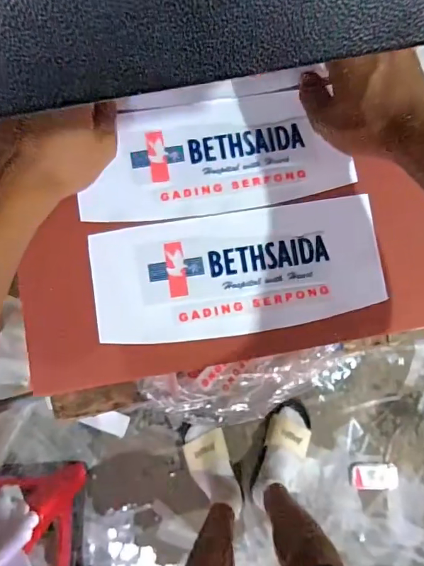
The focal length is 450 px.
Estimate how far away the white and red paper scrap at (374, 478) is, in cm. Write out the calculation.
Edge pixels: (350, 476), (398, 476)
True size ≈ 12.5 cm
Size in the image = 398 - 350 = 48 px
Depth = focal length * true size / size in the image = 450 * 12.5 / 48 = 117.2 cm
